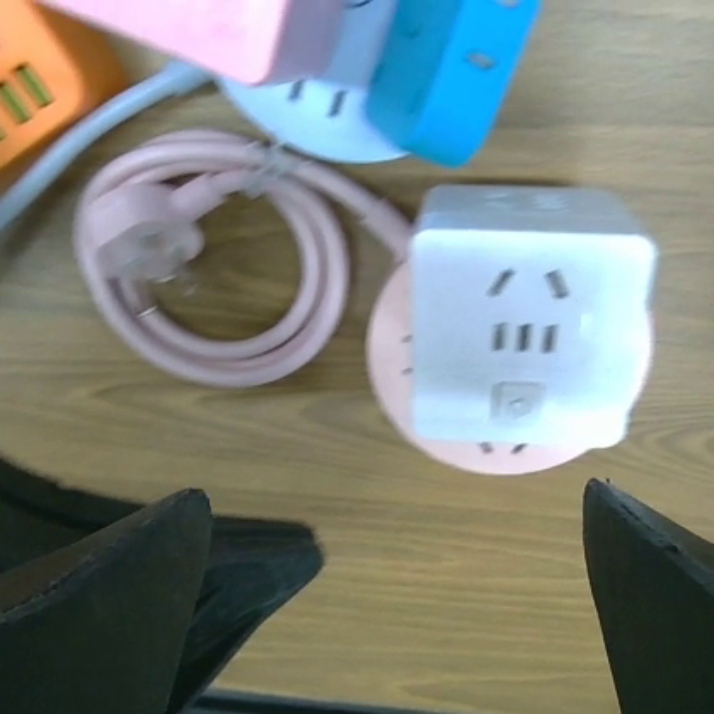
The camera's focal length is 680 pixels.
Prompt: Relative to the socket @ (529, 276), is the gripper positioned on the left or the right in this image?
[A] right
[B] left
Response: [B]

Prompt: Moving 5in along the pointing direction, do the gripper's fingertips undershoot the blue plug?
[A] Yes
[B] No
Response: [B]

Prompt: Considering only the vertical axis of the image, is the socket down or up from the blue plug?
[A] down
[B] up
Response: [A]

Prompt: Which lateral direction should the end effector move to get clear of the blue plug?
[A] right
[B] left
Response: [B]

